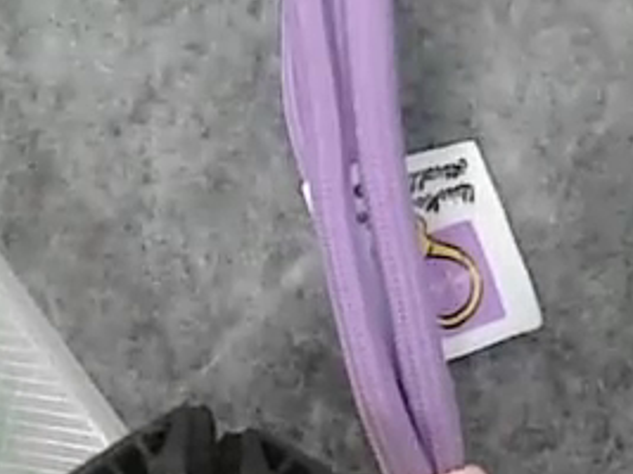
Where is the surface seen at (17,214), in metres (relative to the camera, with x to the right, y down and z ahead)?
(-0.043, -0.003, 0.154)

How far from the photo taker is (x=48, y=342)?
0.148 metres

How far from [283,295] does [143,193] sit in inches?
1.00

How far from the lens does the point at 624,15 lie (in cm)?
16.5

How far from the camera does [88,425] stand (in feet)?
0.477

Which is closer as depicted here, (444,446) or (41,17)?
(444,446)

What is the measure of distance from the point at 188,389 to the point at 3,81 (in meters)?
0.054

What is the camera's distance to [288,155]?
15.8cm

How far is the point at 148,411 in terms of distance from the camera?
0.484 ft

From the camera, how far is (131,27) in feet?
0.533

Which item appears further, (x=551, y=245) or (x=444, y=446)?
(x=551, y=245)

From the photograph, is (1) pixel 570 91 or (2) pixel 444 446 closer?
(2) pixel 444 446

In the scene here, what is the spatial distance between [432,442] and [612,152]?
0.179 ft

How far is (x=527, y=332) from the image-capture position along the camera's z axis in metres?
0.152

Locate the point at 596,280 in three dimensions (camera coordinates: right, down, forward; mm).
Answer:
(40, 6, 154)

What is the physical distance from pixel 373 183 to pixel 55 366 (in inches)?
2.00

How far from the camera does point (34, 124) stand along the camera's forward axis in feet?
0.519

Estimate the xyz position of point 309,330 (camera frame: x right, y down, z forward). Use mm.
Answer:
(-1, 13, 151)

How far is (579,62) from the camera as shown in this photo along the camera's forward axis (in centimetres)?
16.3

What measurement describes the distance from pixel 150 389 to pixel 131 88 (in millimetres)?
45

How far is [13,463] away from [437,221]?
6.8 centimetres
